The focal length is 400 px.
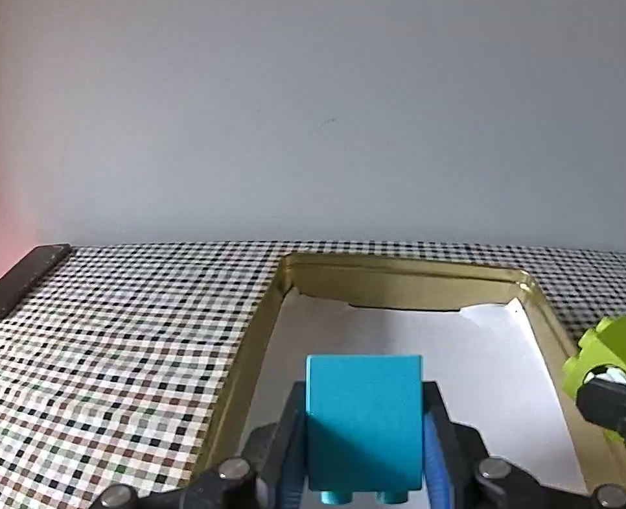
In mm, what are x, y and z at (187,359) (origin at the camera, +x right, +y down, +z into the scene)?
(-93, 74, 273)

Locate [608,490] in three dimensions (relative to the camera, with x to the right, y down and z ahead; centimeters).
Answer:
(5.7, 4.6, 5.1)

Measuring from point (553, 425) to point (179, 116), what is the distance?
0.48 metres

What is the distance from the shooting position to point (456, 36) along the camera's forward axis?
14.53 inches

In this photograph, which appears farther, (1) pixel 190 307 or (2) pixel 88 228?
(2) pixel 88 228

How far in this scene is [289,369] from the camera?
249 mm

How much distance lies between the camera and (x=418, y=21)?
0.37m

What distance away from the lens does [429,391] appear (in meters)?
0.10

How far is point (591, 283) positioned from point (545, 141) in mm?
178

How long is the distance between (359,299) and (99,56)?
0.44 metres

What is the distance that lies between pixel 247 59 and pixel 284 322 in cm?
29.9

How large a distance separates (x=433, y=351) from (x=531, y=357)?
0.07 m

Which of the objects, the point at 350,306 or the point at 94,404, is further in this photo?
the point at 350,306

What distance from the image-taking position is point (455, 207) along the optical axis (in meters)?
0.45

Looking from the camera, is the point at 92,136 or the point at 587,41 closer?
the point at 587,41

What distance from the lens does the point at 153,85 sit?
424 millimetres

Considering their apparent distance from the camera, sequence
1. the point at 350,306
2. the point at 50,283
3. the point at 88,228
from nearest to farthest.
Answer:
1. the point at 350,306
2. the point at 50,283
3. the point at 88,228

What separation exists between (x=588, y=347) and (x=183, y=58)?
1.545 feet

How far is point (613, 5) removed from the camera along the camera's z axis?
31.1 cm

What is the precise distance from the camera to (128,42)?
40.3cm

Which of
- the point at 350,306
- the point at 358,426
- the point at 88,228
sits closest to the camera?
the point at 358,426

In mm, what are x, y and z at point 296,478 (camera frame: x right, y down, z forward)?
(-5, 52, 82)

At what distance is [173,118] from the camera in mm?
440
